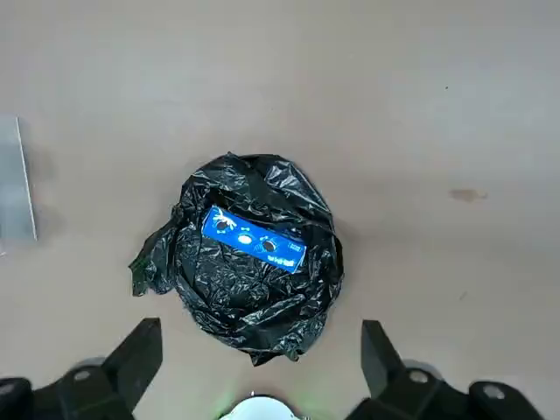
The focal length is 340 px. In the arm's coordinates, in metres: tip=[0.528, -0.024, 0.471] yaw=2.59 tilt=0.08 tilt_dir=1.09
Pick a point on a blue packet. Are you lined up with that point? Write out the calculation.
Blue packet: at (284, 253)
Where the gripper would land: (278, 197)
Offset right in the picture ~ 0.009 m
Offset up in the picture ~ -0.102 m
Picture right, in the arm's axes = (cos(yaw), sin(yaw)) = (cos(2.59), sin(2.59)) = (-0.852, 0.524)
Picture up, in the arm's axes = (-sin(yaw), cos(yaw)) = (-0.524, -0.852)
Move = offset right * picture right + offset up * picture up = 0.009 * (-0.852, 0.524) + (-0.102) * (-0.524, -0.852) = (0.046, 0.092) m
New position = tip + move = (0.528, -0.024) + (0.046, 0.092) = (0.574, 0.068) m
Length of the move = sqrt(0.046**2 + 0.092**2) = 0.103 m
Lined up (within 0.02 m)? 0.103 >= 0.02, so no
